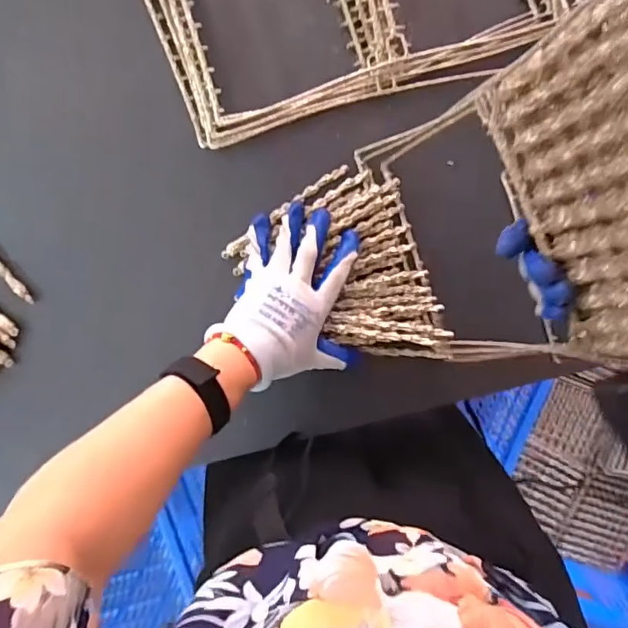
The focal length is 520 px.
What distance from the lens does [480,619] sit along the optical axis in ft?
0.77

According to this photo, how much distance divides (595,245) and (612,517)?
103.4 cm

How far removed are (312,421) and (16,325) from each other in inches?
12.73

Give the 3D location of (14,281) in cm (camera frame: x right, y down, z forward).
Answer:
(-30.1, -3.6, 55.9)

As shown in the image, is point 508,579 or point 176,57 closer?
point 508,579

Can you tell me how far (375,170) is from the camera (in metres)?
0.52

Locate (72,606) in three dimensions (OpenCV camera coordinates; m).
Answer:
(-0.116, 0.141, 0.273)

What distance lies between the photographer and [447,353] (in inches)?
21.24

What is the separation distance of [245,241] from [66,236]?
18.8cm

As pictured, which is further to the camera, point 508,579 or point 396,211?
point 396,211

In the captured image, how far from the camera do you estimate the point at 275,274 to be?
50.2 cm

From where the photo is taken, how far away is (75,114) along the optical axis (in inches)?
21.45

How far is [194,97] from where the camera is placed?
1.659 feet

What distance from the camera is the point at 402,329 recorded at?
51.9 centimetres

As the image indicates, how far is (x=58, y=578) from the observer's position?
27.8 cm

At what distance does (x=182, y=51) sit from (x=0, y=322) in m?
0.33

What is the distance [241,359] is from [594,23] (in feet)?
1.12

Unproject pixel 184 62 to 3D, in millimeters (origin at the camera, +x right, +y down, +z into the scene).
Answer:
(-121, -241, 499)

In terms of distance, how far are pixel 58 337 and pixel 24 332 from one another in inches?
1.27

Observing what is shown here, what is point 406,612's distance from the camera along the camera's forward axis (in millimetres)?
239
